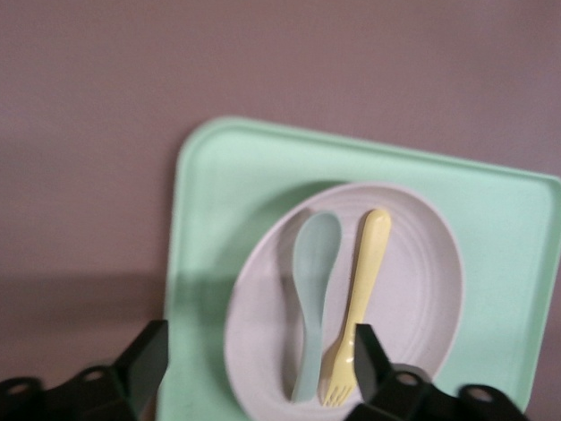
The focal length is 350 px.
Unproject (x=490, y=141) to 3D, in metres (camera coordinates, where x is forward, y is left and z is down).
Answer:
(0.308, -0.189, -0.061)

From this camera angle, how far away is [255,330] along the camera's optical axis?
0.235 metres

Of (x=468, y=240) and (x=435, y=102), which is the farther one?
(x=468, y=240)

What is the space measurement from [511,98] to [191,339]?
0.336 metres

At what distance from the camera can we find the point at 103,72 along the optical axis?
196 mm

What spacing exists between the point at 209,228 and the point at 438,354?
0.687 feet

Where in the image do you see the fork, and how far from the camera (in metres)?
(363, 291), 0.246 metres

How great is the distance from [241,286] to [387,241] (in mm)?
118

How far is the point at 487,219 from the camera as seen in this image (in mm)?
311

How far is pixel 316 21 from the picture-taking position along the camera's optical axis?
0.237 meters

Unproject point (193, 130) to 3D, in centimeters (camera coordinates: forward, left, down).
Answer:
(21.8, 5.4, -5.0)

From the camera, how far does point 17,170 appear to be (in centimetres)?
18.8

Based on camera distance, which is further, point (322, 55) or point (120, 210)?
point (322, 55)

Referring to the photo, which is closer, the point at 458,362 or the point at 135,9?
the point at 135,9

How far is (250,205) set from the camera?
231mm

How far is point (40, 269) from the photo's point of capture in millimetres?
198

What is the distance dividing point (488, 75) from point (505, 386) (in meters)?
0.305

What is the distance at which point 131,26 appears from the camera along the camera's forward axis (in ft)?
0.651

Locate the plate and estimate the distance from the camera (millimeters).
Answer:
(414,291), 275 millimeters
